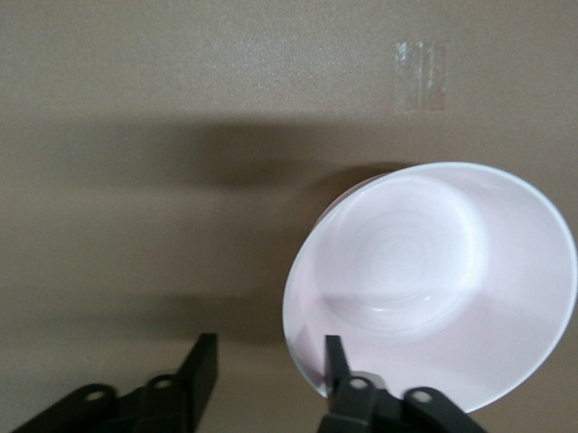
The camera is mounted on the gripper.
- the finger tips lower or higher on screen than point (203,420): Higher.
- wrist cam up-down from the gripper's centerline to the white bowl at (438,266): Up 3.6 centimetres.
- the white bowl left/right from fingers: Right 8.7 centimetres.
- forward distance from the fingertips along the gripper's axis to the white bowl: 2.2 centimetres.
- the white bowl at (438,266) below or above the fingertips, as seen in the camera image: Above.
